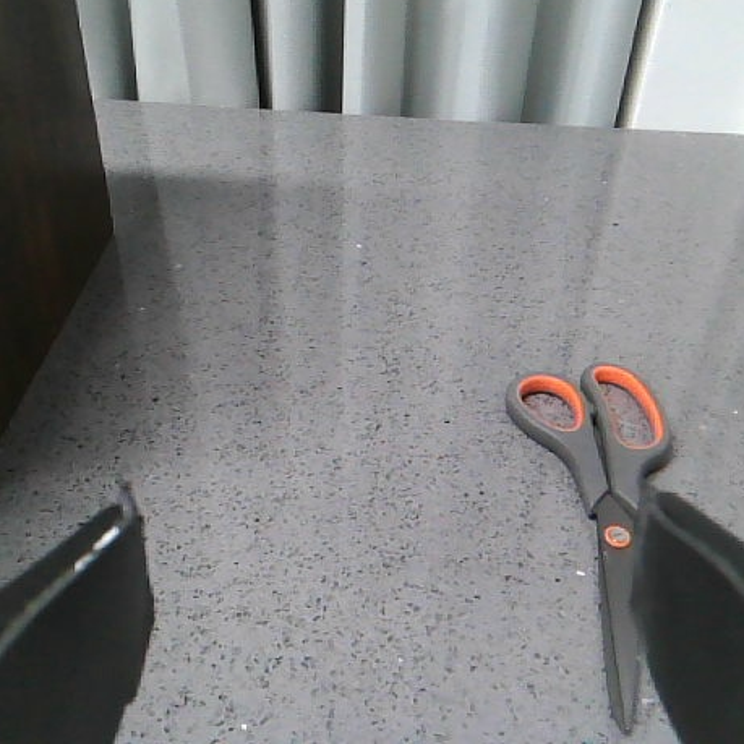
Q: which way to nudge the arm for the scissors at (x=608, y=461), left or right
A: right
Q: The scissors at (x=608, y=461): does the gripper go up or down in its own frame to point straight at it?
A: down
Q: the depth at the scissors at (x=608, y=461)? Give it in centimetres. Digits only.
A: 36.7
